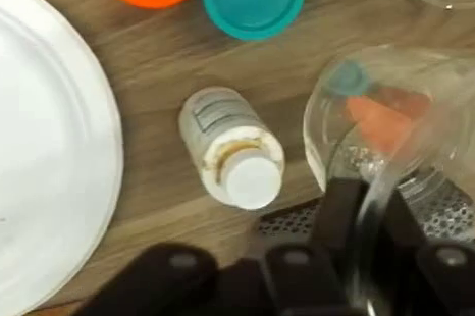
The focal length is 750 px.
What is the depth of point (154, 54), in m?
0.414
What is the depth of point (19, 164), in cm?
41.7
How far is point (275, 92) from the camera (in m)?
0.436
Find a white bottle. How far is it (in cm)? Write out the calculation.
Location: (235, 148)
Edges: (196, 166), (268, 130)
Span in the image = √((268 - 196)² + (166 - 130)²) = 80 px
True span ≈ 3.9 cm
Depth = focal length × true span / span in the image = 750 × 3.9 / 80 = 36.6 cm
